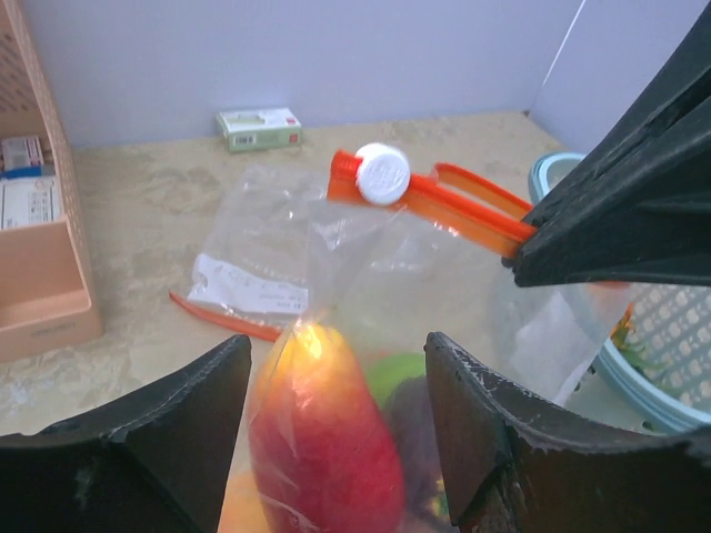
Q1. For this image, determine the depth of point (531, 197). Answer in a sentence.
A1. The photo places point (531, 197) at a depth of 0.391 m.

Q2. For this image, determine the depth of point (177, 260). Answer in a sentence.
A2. The photo places point (177, 260) at a depth of 0.466 m.

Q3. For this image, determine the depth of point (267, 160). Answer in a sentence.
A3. The photo places point (267, 160) at a depth of 0.621 m.

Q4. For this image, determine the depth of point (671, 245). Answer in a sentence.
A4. The photo places point (671, 245) at a depth of 0.121 m.

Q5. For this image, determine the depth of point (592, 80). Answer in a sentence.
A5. The photo places point (592, 80) at a depth of 0.808 m.

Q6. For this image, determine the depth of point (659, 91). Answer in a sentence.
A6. The photo places point (659, 91) at a depth of 0.115 m.

